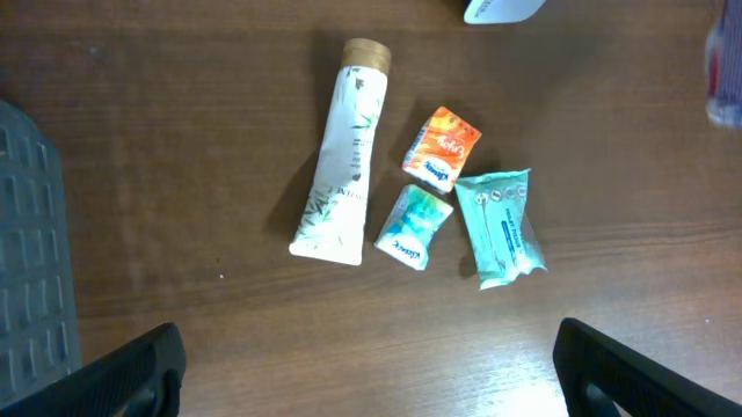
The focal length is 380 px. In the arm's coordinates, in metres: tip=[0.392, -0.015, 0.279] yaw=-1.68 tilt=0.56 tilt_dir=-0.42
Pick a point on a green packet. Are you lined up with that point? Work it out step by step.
Green packet: at (493, 192)
Where the gripper would land: (314, 264)
Gap right in the picture ≈ 0.178 m
Gap up in the picture ≈ 0.075 m
Picture right, in the arm's axes = (cos(yaw), sin(yaw)) = (cos(-1.68), sin(-1.68)) = (-0.109, -0.994)
Picture up, in the arm's axes = (-sin(yaw), cos(yaw)) = (0.994, -0.109)
Move = gap right · picture right + gap up · picture up = 0.178 · (-0.109, -0.994) + 0.075 · (0.994, -0.109) = (0.055, -0.185) m
New position = tip + move = (0.392, -0.015) + (0.055, -0.185) = (0.447, -0.200) m
Length of the move = √(0.055² + (-0.185)²) = 0.193 m
Lined up (within 0.02 m)? 0.193 ≥ 0.02, so no
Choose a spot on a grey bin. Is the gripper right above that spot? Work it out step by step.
Grey bin: at (39, 342)
Where the gripper would land: (314, 264)
Gap right in the picture ≈ -0.195 m
Gap up in the picture ≈ -0.051 m
Picture right, in the arm's axes = (cos(yaw), sin(yaw)) = (cos(-1.68), sin(-1.68)) = (-0.109, -0.994)
Picture up, in the arm's axes = (-sin(yaw), cos(yaw)) = (0.994, -0.109)
Move = gap right · picture right + gap up · picture up = -0.195 · (-0.109, -0.994) + (-0.051) · (0.994, -0.109) = (-0.029, 0.199) m
New position = tip + move = (0.392, -0.015) + (-0.029, 0.199) = (0.363, 0.184) m
Length of the move = √((-0.029)² + 0.199²) = 0.201 m
Lined up (within 0.02 m)? 0.201 ≥ 0.02, so no
